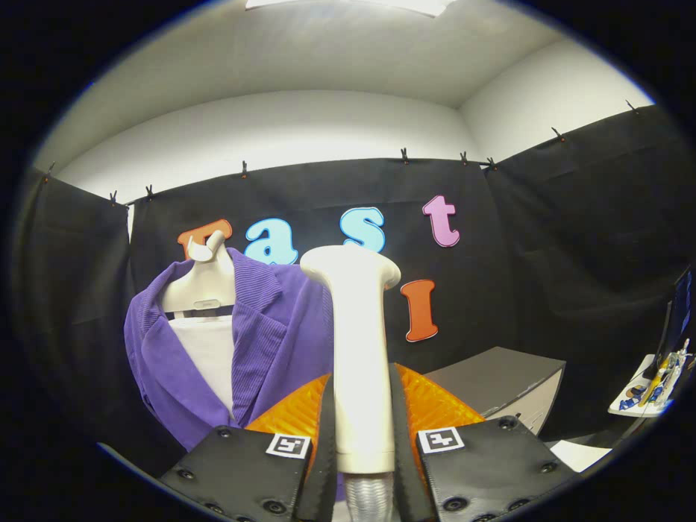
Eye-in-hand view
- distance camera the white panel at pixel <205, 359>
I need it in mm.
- approx. 305 millimeters
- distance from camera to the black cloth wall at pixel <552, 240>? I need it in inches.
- approx. 37.4 inches
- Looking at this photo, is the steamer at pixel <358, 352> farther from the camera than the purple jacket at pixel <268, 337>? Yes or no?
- no
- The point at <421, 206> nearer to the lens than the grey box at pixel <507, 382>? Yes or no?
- no
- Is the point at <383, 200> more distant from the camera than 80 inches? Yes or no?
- no
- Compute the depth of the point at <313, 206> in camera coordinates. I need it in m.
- approx. 1.050 meters
